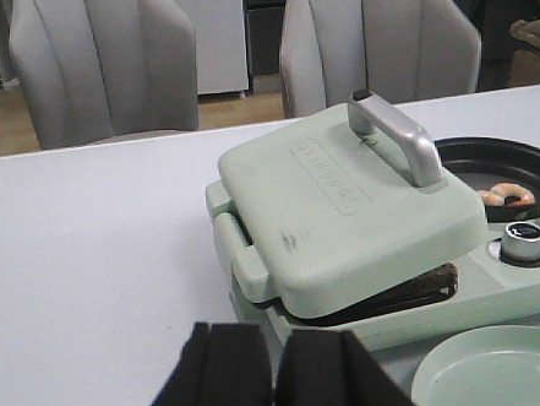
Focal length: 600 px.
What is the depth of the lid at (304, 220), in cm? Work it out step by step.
True size ≈ 19.9 cm
Endpoints: (220, 258), (439, 161)
Apparent size = √((439 − 220)² + (258 − 161)²) = 240 px
Distance from the camera = focal length × true size / apparent size = 600 × 19.9 / 240 = 49.8 cm
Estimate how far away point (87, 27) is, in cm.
166.1
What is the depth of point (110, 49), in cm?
168.9
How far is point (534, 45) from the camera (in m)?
1.828
